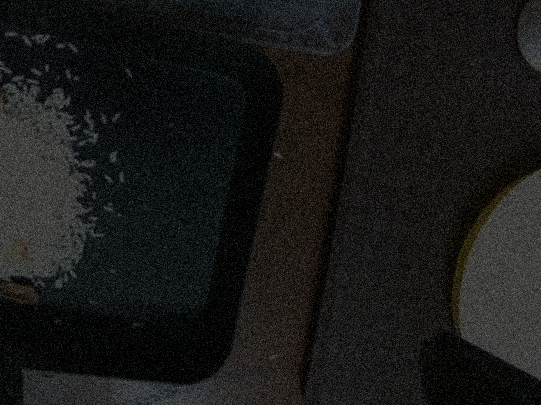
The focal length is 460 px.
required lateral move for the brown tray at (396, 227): right
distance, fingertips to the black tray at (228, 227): 19 cm
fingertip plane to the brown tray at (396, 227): 20 cm
